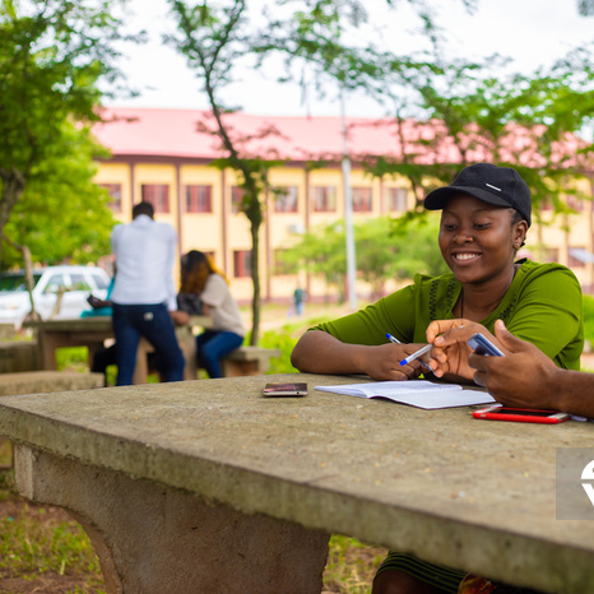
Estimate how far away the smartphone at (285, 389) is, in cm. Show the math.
Edge pixels: (262, 390), (308, 390)
True size parallel to the image plane ≈ 10.8 cm
Apparent size = 308 - 262 = 46 px
Focal length ≈ 860 px
Depth = focal length * true size / apparent size = 860 * 10.8 / 46 = 201.9 cm
